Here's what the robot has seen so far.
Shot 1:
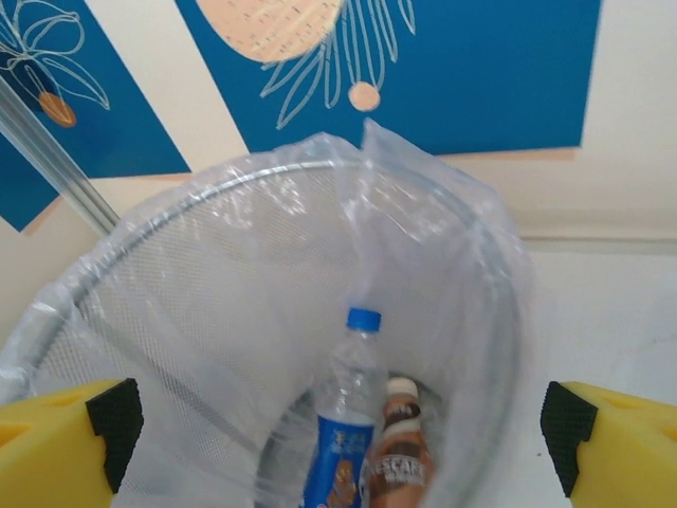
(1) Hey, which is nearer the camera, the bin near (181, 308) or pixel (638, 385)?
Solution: the bin near (181, 308)
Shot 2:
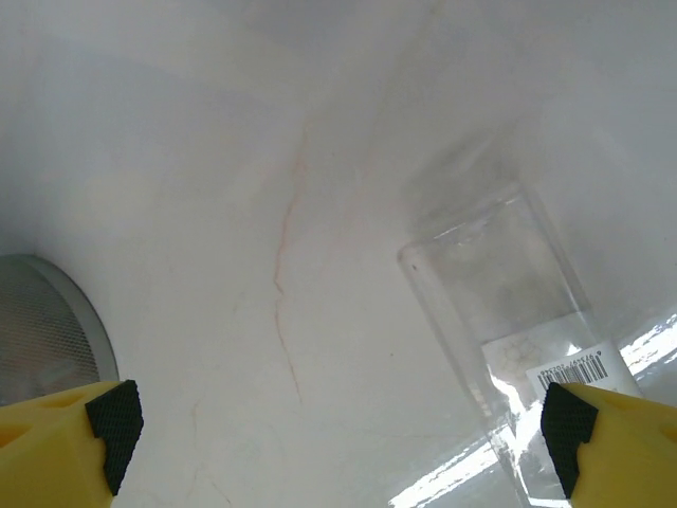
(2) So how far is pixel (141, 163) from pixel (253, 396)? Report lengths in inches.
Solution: approximately 7.6 inches
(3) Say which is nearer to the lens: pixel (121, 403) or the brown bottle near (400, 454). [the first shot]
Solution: pixel (121, 403)
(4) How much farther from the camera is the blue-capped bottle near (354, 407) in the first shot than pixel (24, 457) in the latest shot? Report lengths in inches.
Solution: 10.9 inches
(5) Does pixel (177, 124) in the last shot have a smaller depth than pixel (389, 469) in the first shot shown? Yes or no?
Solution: yes
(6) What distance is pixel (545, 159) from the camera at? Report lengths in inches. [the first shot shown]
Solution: approximately 18.5 inches
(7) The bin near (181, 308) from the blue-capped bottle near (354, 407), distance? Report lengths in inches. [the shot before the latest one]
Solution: approximately 6.2 inches
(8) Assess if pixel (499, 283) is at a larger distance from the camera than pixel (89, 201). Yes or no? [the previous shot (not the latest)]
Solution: no
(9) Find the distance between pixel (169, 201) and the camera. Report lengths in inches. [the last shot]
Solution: approximately 12.0 inches
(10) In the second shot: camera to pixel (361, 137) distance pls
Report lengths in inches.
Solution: approximately 9.5 inches
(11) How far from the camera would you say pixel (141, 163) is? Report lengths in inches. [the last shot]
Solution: approximately 12.2 inches
